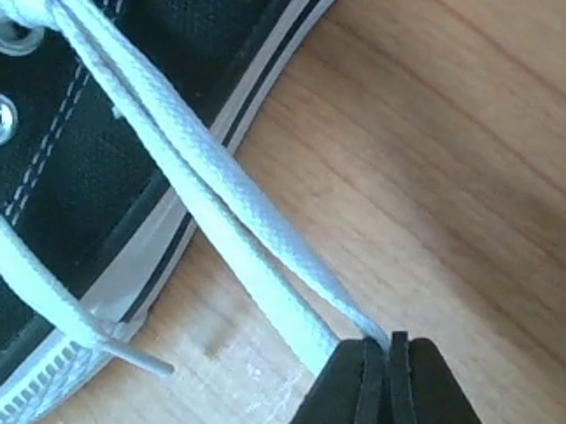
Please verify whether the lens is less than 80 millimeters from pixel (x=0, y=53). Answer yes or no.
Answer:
No
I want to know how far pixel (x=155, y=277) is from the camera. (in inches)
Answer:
Close to 5.5 inches.
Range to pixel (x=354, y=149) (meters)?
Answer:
About 0.127 meters from the camera.
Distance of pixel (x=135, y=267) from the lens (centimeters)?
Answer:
Around 13.0 centimeters.
